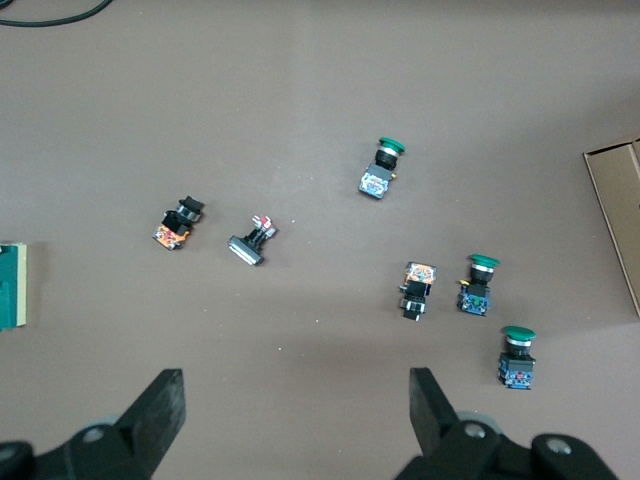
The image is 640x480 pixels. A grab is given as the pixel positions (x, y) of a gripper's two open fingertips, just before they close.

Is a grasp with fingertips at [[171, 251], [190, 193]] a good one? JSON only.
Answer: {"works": true}

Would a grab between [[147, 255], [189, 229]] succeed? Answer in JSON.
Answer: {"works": false, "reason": "finger_hits_object"}

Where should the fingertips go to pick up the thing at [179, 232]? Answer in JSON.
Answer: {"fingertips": [[158, 208], [204, 241]]}

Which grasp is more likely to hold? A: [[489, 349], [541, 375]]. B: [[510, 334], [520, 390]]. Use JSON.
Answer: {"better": "A", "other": "finger_hits_object"}

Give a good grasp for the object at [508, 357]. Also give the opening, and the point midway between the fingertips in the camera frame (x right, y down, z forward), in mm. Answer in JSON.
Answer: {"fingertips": [[495, 350], [536, 356]], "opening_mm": 56, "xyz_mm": [267, 155, 531]}

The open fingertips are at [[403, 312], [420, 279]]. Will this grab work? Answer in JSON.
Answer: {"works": false, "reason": "too_narrow"}

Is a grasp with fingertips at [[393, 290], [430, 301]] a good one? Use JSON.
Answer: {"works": true}

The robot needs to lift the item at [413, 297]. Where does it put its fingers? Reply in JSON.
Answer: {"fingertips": [[394, 285], [433, 295]]}

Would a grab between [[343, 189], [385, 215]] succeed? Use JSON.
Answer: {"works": false, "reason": "slips"}

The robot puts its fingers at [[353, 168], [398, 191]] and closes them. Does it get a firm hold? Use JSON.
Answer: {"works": true}

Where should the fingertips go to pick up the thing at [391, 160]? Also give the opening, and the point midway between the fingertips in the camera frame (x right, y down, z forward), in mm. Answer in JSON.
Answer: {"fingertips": [[363, 161], [401, 179]], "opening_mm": 58, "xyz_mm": [83, -98, 538]}

